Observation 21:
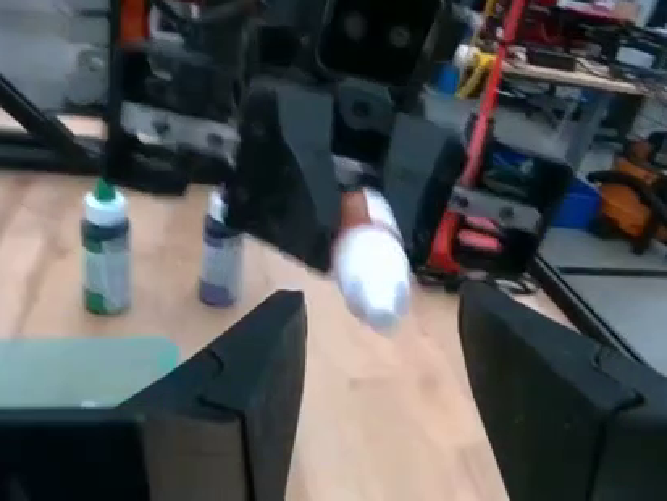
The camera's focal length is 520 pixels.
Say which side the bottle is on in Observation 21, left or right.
left

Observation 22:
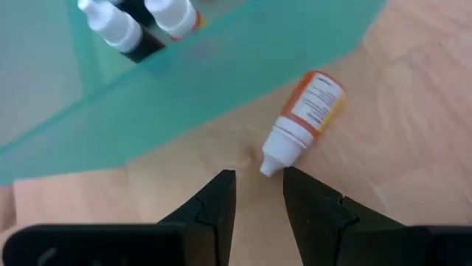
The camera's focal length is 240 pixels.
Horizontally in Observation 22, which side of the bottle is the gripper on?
left

